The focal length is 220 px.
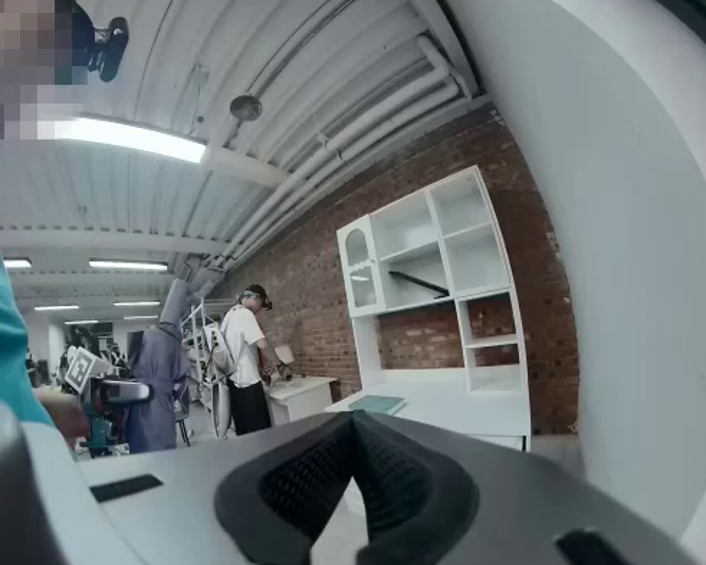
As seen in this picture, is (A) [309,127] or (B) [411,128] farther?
(A) [309,127]

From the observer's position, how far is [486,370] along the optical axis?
1.106 meters

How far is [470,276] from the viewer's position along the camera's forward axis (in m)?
1.223

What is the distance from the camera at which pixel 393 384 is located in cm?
139.0

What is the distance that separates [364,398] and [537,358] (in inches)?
40.65

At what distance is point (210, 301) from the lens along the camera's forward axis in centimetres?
324.5

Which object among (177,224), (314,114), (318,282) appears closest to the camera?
(314,114)

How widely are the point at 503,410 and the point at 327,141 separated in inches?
79.11

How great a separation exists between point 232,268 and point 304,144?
2801 mm

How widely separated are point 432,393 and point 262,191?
2699 mm

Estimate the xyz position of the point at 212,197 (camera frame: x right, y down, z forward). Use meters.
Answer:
(-1.691, -1.064, 2.326)

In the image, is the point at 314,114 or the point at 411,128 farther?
the point at 314,114

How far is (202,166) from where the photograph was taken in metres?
1.622

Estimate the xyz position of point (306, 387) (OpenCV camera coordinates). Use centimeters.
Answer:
(-39.8, 89.8, 171.6)

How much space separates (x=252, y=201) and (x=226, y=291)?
2.195 m

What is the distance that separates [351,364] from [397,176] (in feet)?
5.452

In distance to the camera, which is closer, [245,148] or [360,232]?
[360,232]

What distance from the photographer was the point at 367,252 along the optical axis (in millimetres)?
1464

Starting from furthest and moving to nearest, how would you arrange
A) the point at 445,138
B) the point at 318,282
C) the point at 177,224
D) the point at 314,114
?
the point at 177,224 > the point at 318,282 > the point at 314,114 > the point at 445,138

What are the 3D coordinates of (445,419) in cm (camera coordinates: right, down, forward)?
(38.8, 56.0, 76.2)

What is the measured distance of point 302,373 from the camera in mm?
2310

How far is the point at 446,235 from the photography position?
3.642 ft

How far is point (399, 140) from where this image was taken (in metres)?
1.621
